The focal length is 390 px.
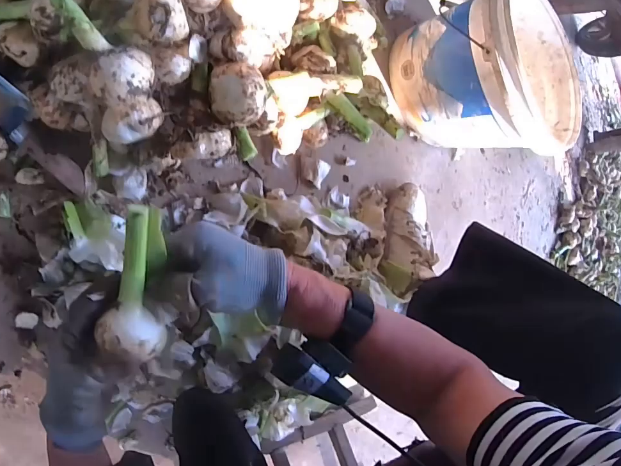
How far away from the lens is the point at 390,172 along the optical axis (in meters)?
0.640

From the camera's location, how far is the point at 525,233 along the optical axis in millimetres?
923

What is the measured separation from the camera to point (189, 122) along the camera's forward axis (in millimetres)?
327

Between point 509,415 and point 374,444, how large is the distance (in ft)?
1.859

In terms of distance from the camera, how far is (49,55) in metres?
0.299

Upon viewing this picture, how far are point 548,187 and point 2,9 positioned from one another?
1.253 meters

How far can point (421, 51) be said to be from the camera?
552 mm

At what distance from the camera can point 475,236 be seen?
54.0 centimetres

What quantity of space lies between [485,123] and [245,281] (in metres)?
0.436

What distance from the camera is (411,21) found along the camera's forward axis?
65.9 cm

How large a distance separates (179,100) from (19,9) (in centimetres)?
19.7

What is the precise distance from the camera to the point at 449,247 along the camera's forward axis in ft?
2.421

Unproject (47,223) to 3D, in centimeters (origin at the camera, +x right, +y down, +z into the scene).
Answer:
(-30.7, -1.2, 38.9)

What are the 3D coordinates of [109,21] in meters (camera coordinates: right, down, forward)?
(-0.161, -0.185, 0.268)

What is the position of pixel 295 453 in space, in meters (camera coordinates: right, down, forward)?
(-0.009, 0.372, 0.596)

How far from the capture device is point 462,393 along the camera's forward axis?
0.292 m

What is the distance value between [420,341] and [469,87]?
36.8 cm

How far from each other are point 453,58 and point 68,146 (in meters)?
0.521
